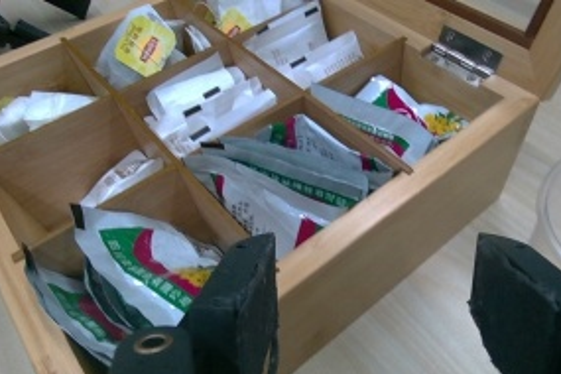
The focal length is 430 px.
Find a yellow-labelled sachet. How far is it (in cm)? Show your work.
Pixel: (146, 44)
Endpoints: (131, 68), (159, 23)
Apparent span = √((159 − 131)² + (68 − 23)²) = 53 px
Real span ≈ 2.9 cm
Depth = focal length × real span ÷ apparent span = 430 × 2.9 ÷ 53 = 23.5 cm
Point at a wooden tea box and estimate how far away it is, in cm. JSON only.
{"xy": [18, 182], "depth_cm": 20.9}
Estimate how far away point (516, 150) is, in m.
0.227
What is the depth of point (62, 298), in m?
0.160
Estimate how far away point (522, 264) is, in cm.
8.3
